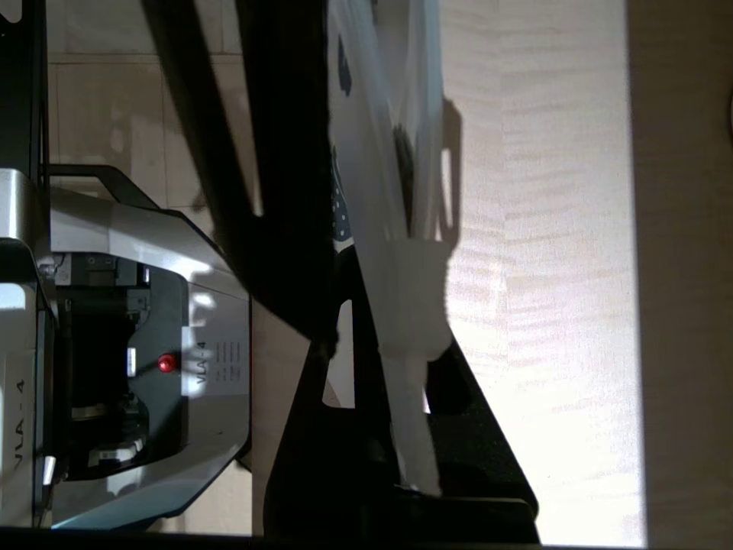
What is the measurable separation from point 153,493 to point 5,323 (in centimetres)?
49.5

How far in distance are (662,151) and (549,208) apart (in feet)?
0.264

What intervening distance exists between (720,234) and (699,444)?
0.396 feet

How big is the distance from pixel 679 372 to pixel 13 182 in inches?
17.93

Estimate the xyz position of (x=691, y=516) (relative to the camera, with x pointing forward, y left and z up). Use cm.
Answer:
(28.3, -18.0, -13.4)

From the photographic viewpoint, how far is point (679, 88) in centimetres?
30.0

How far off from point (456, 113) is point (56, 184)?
0.712 meters

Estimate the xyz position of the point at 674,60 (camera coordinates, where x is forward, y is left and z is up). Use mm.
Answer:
(300, -181, 126)

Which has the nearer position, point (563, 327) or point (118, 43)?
point (563, 327)

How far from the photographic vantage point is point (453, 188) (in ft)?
0.876

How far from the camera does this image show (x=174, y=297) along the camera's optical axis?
2.394 feet

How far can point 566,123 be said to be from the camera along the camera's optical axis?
28.3cm

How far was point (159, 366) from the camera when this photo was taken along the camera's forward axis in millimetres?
709

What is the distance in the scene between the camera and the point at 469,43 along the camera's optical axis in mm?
275

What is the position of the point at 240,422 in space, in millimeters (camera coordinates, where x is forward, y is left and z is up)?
(730, 191, -221)

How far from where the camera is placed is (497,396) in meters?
0.265

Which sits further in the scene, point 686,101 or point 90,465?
point 90,465

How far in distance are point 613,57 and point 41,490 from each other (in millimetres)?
491

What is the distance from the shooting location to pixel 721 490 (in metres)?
0.288

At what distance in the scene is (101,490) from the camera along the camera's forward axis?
2.259 ft

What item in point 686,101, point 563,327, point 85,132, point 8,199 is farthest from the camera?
point 85,132

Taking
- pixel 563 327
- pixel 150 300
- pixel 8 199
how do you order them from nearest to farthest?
pixel 563 327, pixel 8 199, pixel 150 300

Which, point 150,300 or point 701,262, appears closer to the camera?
point 701,262
